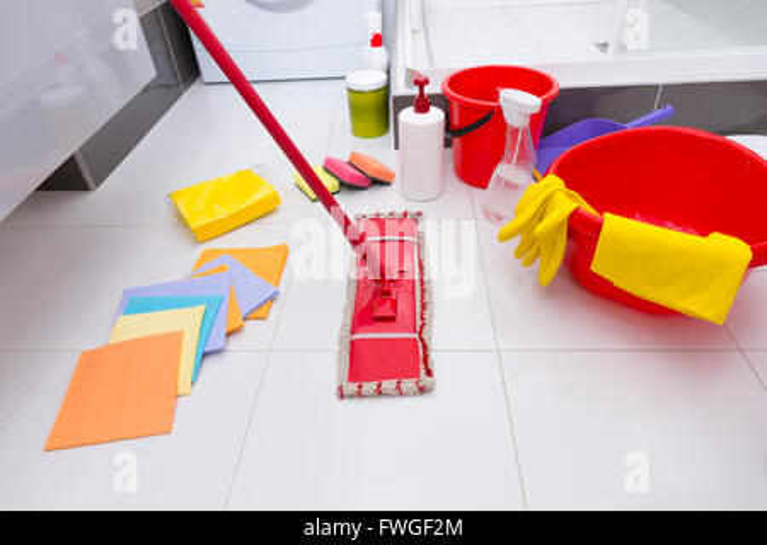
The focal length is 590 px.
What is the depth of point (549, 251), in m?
0.787
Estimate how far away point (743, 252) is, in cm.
66.5
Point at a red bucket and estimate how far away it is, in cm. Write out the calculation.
Pixel: (488, 114)
Endpoints: (455, 174), (520, 67)
Apparent size = sqrt((520 - 455)^2 + (174 - 67)^2) = 125 px
True size: about 22.7 cm
Distance from the camera = focal length * true size / apparent size = 590 * 22.7 / 125 = 107.1 cm
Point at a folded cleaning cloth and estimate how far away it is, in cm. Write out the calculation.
Pixel: (672, 266)
Endpoints: (597, 246), (740, 283)
Apparent size = sqrt((740 - 597)^2 + (283 - 246)^2) = 148 px
True size: about 17.4 cm
Distance from the camera = focal length * true size / apparent size = 590 * 17.4 / 148 = 69.4 cm
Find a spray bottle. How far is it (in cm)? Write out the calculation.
Pixel: (512, 157)
Endpoints: (500, 225), (524, 92)
Apparent size = sqrt((524 - 500)^2 + (225 - 92)^2) = 135 px
True size: about 21.9 cm
Distance from the camera = focal length * true size / apparent size = 590 * 21.9 / 135 = 95.7 cm
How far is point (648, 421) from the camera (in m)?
0.708
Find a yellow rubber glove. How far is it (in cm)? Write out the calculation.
Pixel: (544, 225)
Endpoints: (541, 285), (556, 176)
Apparent size = sqrt((556 - 541)^2 + (285 - 176)^2) = 110 px
True size: about 14.3 cm
Distance from the camera = focal length * true size / apparent size = 590 * 14.3 / 110 = 76.7 cm
